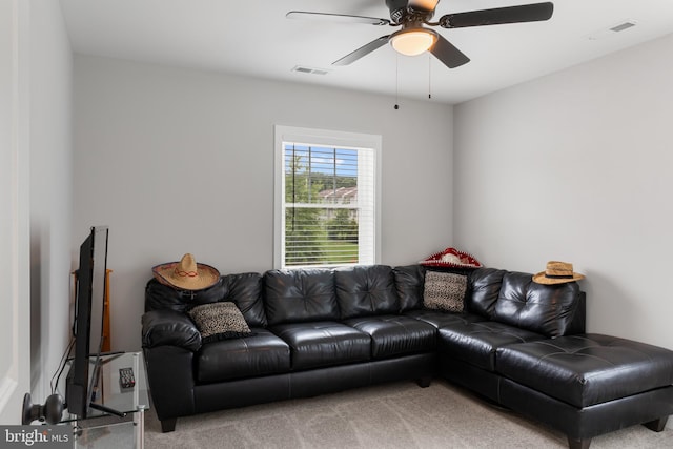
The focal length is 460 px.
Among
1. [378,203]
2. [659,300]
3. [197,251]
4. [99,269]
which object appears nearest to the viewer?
[99,269]

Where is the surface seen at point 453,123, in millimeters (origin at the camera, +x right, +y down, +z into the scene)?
(1366, -1176, 5395)

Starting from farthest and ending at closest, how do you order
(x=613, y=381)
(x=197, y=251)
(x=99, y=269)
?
(x=197, y=251), (x=613, y=381), (x=99, y=269)

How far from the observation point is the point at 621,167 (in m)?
3.55

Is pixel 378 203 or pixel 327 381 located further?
pixel 378 203

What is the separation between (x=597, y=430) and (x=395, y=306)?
2035 millimetres

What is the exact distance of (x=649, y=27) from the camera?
314 centimetres

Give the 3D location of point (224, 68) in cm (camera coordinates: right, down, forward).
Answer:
(-98, -137, 407)

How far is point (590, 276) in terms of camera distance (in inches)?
149

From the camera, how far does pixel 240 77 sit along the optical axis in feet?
14.1

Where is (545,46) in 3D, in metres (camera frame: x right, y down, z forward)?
(1.58, -1.35, 3.51)

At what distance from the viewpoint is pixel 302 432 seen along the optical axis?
3.04 meters

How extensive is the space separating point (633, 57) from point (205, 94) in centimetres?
347

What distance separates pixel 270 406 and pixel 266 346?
1.64ft

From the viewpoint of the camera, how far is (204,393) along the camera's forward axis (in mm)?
3100

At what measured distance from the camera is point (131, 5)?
2.88 meters

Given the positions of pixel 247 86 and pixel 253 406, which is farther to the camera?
pixel 247 86

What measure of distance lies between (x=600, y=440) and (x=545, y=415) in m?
0.42

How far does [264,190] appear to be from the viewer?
4402 mm

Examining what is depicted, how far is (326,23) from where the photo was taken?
3.12m

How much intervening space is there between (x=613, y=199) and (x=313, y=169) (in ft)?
8.72

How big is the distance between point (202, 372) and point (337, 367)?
39.3 inches

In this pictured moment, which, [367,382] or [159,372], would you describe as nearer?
[159,372]
